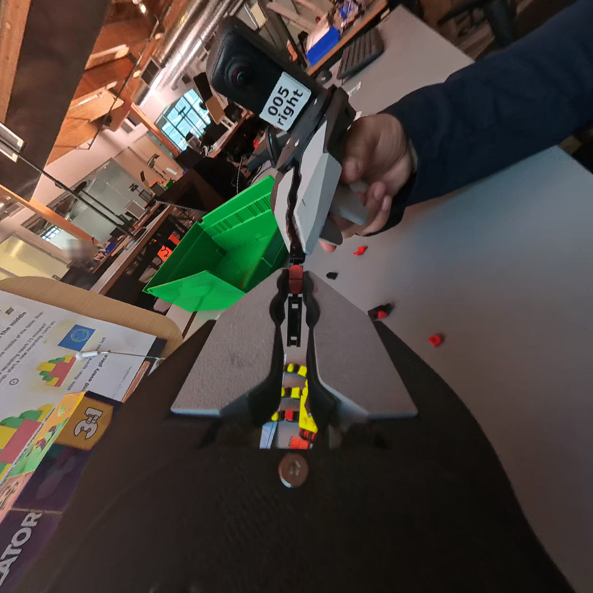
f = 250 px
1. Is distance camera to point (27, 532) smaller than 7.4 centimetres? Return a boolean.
False
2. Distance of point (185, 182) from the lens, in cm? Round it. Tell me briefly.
I'd estimate 87 centimetres.
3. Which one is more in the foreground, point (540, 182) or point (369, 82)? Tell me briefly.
Going with point (540, 182).
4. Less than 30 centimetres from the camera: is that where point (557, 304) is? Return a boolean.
True
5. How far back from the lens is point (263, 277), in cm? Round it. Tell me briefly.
Its depth is about 38 centimetres.
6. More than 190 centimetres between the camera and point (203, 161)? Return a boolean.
False
